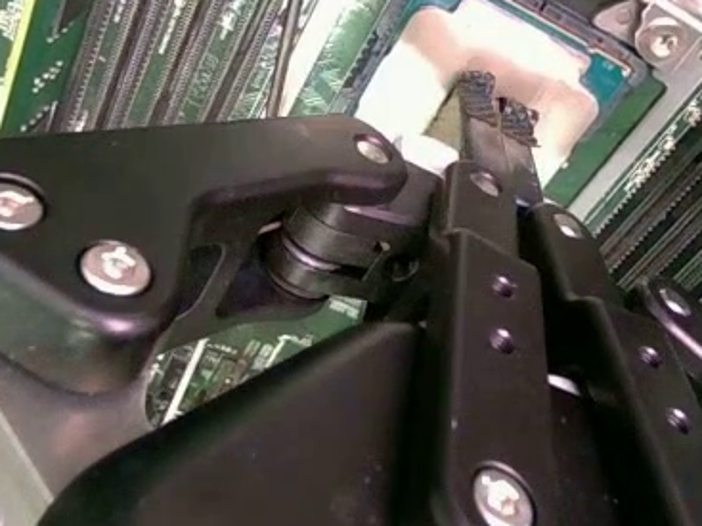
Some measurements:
How far away from the viewer does point column 387, row 437 sit?
[A] 4.0 centimeters
[B] 7.4 centimeters
[C] 2.2 centimeters
[D] 1.2 centimeters
[B] 7.4 centimeters

How far away from the viewer does point column 681, row 410 sit?
[A] 8.5 centimeters
[B] 3.9 centimeters
[A] 8.5 centimeters

How far away from the viewer does point column 46, row 435 sit?
[A] 2.2 centimeters
[B] 12.0 centimeters
[C] 6.8 centimeters
[D] 3.9 centimeters
[C] 6.8 centimeters

How far away from the viewer does point column 243, row 211 sit?
[A] 5.3 centimeters
[B] 9.5 centimeters
[C] 17.1 centimeters
[B] 9.5 centimeters

How far away from the viewer does point column 308, row 475 sit?
[A] 13.2 centimeters
[B] 6.7 centimeters
[C] 3.4 centimeters
[D] 1.7 centimeters
[B] 6.7 centimeters

How far away from the viewer does point column 419, row 196 sit?
[A] 11.9 centimeters
[B] 19.0 centimeters
[C] 30.3 centimeters
[A] 11.9 centimeters

Estimate depth: point column 536, row 58.
[A] 7.8 centimeters
[B] 14.1 centimeters
[C] 25.5 centimeters
[D] 46.1 centimeters
[B] 14.1 centimeters

